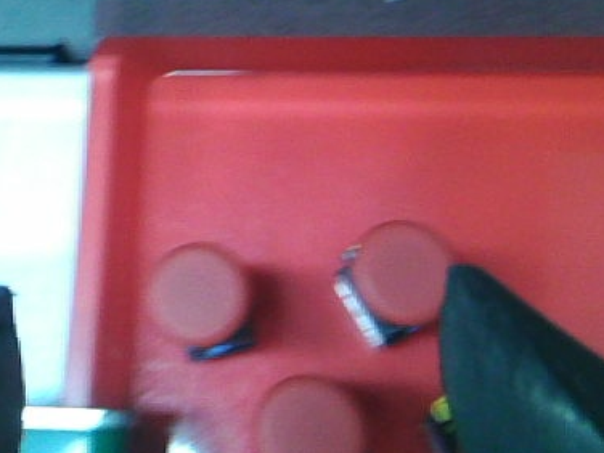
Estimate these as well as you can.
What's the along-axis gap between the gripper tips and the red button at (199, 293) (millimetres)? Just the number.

148

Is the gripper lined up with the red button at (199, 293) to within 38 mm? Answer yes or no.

No.

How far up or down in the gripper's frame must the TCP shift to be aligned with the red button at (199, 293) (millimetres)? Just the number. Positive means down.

88

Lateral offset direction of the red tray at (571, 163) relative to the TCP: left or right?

right

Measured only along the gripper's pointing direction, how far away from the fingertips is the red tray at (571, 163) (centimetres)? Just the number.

24.1

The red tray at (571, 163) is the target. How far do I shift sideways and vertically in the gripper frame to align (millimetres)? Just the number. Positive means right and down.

[157, 76]

